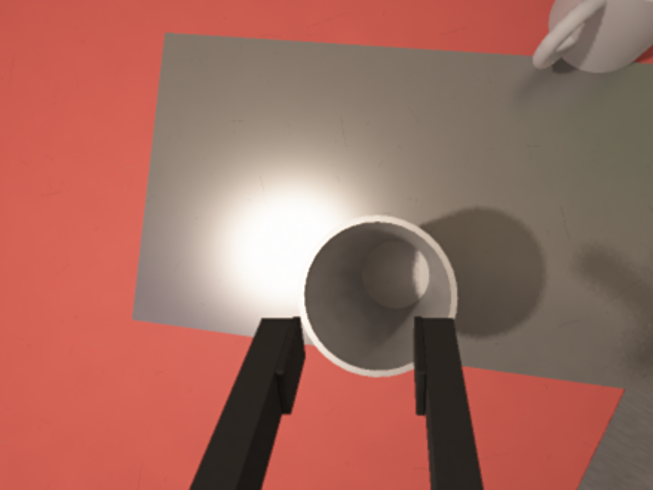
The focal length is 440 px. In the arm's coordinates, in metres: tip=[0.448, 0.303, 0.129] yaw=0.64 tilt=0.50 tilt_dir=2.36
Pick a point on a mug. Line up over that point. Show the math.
Mug: pixel (625, 8)
Spot straight below the gripper: (408, 267)
Gap right in the image ≈ 0.124 m
Gap up in the image ≈ 0.146 m
Image right, in the arm's axes = (cos(yaw), sin(yaw)) = (cos(0.64), sin(0.64)) = (0.802, 0.597)
Image up, in the arm's axes = (-sin(yaw), cos(yaw)) = (-0.597, 0.802)
Move = gap right × image right + gap up × image up = 0.124 × (0.802, 0.597) + 0.146 × (-0.597, 0.802) = (0.012, 0.191) m
Goal = tip + move = (0.448, 0.303) + (0.012, 0.191) = (0.460, 0.494) m
Length of the move = √(0.012² + 0.191²) = 0.191 m
Already lined up (within 0.02 m)? 0.191 ≥ 0.02, so no
